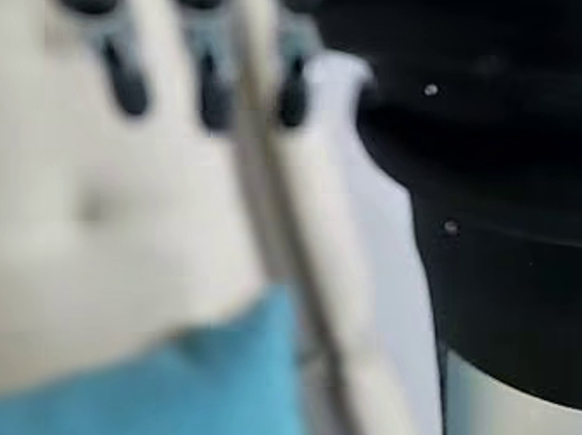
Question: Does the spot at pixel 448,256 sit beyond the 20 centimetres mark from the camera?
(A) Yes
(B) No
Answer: (B) No

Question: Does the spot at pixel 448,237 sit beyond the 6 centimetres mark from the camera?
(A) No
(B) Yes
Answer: (B) Yes

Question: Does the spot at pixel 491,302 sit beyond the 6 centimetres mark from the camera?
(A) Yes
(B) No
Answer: (A) Yes

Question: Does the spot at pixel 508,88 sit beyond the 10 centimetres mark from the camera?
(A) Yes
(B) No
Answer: (B) No

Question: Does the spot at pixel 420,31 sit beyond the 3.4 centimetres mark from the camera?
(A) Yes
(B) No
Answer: (A) Yes

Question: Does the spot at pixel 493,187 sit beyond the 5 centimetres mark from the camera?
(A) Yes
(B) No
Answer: (A) Yes

